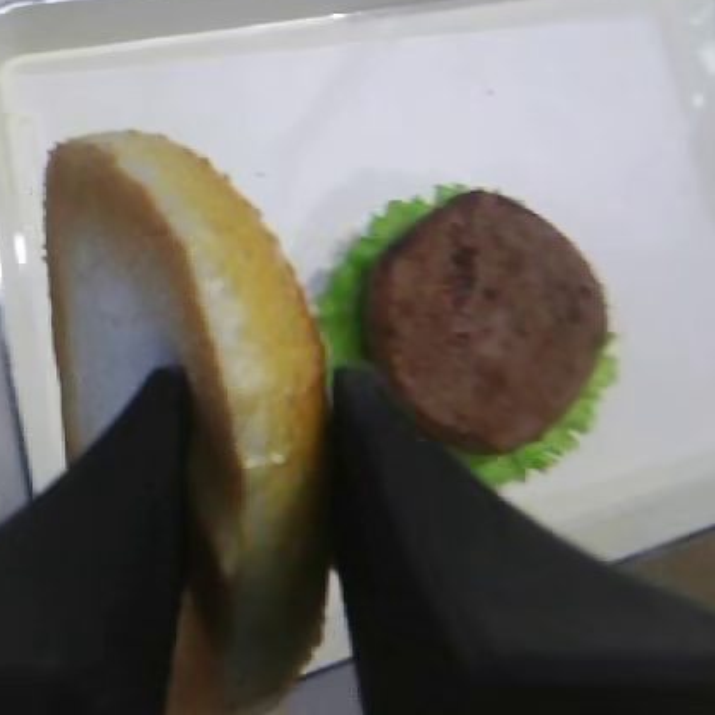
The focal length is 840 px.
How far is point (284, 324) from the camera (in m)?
0.106
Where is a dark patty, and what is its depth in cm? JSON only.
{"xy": [484, 303], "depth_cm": 30.3}
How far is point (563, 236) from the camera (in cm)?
31.5
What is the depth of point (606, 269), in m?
0.366
